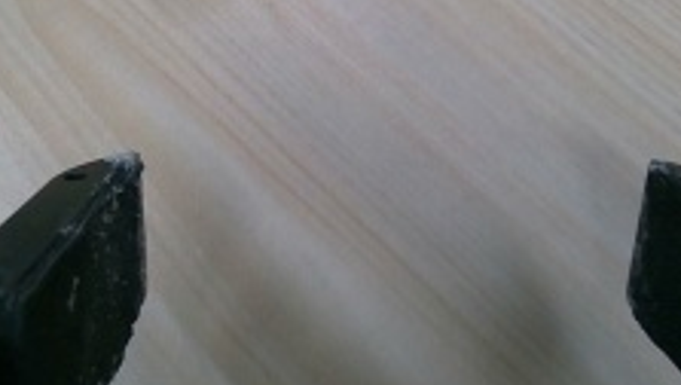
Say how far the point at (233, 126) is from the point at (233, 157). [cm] roughly 0.6 centimeters
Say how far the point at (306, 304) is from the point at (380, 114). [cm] roughly 4.0 centimeters
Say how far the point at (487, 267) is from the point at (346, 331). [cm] roughly 2.9 centimeters
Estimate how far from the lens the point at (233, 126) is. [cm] roughly 13.2 centimeters
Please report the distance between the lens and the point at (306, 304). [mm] roughly 124 millimeters
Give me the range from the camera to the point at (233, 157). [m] roughly 0.130 meters
